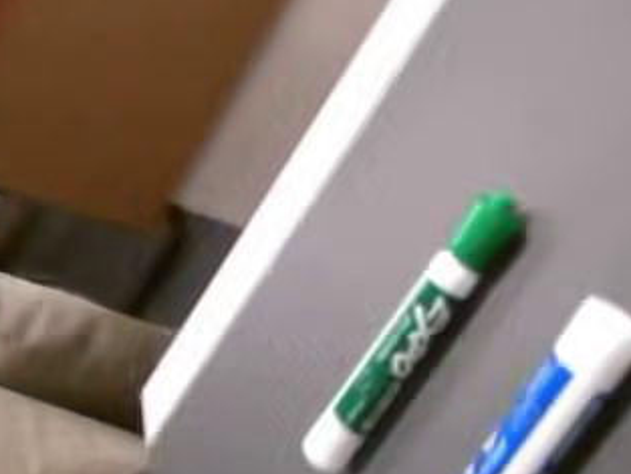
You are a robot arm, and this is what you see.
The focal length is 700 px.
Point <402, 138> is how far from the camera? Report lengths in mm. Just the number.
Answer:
334
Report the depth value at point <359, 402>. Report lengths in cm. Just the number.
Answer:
26.9
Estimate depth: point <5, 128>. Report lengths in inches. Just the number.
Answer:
24.3
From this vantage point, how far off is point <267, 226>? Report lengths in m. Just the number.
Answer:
0.435
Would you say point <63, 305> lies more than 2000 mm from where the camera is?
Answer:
no
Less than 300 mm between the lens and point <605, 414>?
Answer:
yes
